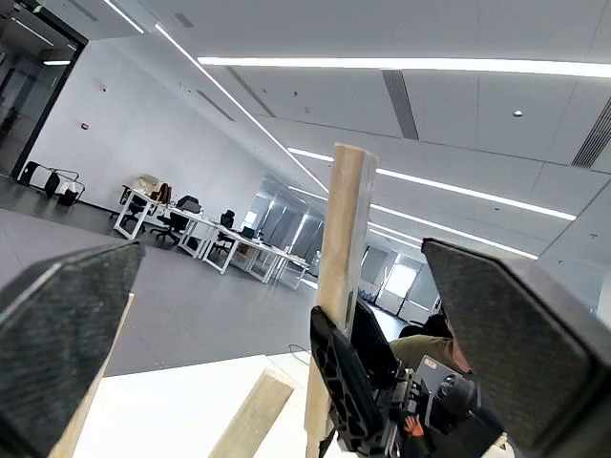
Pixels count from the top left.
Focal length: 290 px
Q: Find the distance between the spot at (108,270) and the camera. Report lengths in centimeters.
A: 7.5 centimeters
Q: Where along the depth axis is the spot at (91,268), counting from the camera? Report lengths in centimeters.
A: 6.8 centimeters
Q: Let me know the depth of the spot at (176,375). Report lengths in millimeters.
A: 593 millimeters
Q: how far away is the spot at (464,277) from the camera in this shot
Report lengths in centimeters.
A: 7.4 centimeters
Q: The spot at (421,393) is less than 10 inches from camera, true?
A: yes
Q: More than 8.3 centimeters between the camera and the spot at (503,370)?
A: no
